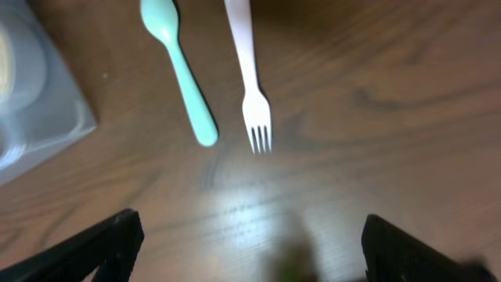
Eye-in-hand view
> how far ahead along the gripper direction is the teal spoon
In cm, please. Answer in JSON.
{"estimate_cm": 18.5}
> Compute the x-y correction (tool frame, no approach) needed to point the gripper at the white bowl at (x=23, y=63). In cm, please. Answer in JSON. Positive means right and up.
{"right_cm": -18.7, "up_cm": 4.2}
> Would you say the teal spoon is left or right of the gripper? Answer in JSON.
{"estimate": "left"}
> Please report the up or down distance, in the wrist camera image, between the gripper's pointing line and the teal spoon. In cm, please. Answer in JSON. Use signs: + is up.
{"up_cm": 8.2}
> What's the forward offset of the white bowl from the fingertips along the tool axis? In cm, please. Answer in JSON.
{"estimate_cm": 14.3}
